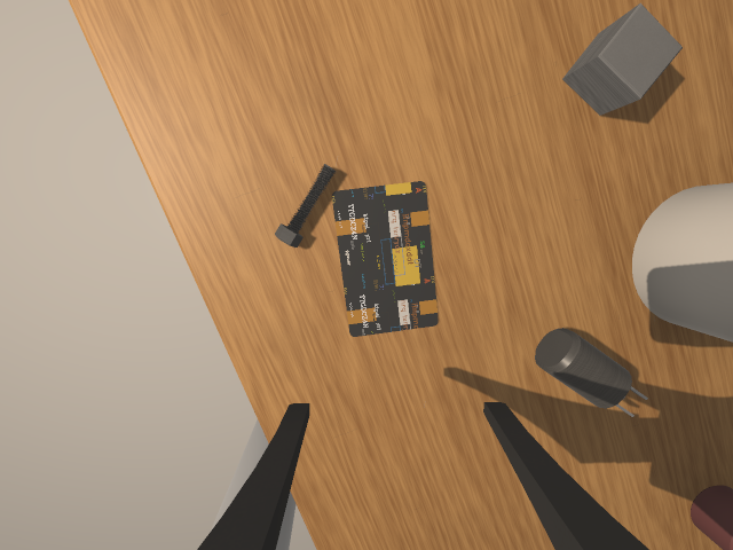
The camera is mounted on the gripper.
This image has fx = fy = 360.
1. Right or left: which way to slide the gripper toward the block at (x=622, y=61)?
Should be right.
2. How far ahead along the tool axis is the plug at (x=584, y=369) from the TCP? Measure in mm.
Approx. 69 mm.
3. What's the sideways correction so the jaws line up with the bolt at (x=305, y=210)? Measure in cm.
Best guess: 4 cm to the left.
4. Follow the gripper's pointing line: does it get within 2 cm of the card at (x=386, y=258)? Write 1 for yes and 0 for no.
0
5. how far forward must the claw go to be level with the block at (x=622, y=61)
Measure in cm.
7 cm or so.
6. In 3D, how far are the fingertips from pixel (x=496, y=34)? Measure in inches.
My estimate: 8 in.
